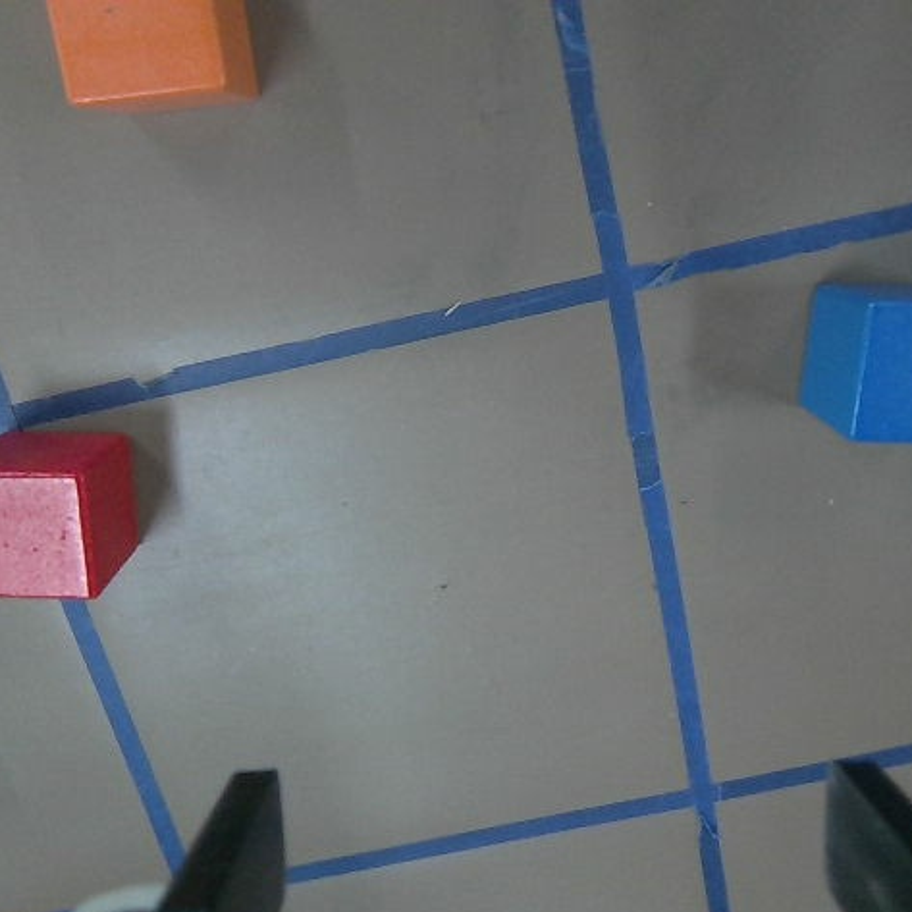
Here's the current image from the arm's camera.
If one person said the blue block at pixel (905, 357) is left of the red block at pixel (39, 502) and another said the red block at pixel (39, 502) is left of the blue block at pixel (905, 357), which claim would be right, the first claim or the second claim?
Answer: the second claim
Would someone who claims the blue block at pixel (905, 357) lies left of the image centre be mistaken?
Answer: yes
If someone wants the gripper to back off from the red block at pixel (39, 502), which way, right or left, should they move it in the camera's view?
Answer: right
